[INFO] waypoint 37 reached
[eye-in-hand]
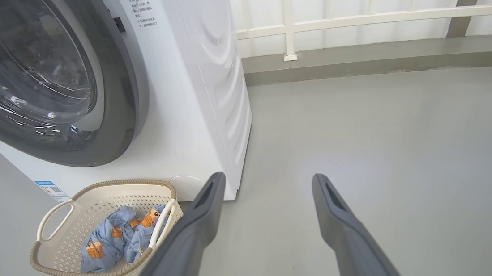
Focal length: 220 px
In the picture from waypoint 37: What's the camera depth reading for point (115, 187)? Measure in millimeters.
Around 580 mm.
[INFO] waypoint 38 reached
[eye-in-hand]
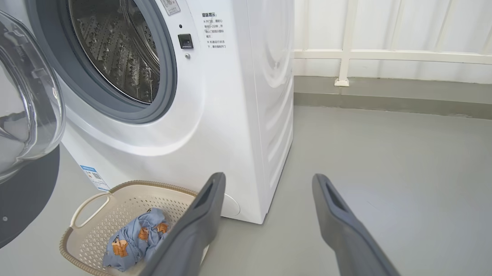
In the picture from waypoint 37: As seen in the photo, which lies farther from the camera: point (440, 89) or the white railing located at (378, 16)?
The white railing located at (378, 16).
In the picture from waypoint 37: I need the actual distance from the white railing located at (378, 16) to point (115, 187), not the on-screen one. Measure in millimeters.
Around 1208 mm.
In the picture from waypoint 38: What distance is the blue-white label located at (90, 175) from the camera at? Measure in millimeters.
Around 710 mm.
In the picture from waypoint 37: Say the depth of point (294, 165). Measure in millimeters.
Around 674 mm.
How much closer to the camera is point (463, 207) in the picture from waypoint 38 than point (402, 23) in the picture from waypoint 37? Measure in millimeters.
546 mm.
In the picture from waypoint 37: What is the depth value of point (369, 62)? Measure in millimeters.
Around 1013 mm.
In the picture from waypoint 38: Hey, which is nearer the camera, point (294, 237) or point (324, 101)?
Point (294, 237).
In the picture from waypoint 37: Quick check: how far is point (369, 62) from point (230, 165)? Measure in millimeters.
Around 868 mm.
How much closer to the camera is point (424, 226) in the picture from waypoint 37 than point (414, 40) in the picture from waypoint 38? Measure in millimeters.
468 mm.
